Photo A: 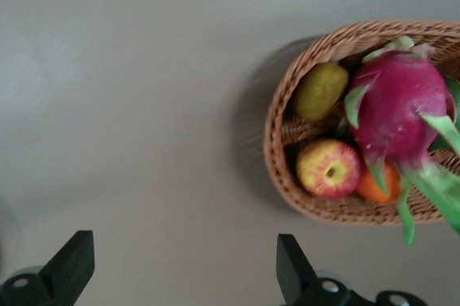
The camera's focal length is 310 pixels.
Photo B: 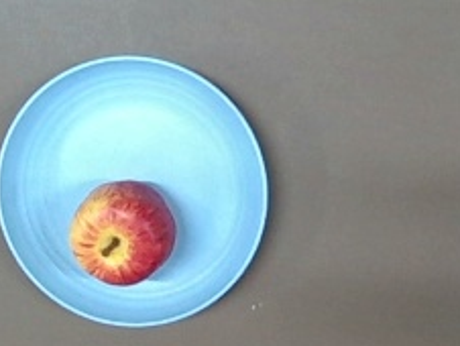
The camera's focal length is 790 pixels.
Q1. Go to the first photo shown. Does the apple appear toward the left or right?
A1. Right

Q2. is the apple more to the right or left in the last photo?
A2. Left

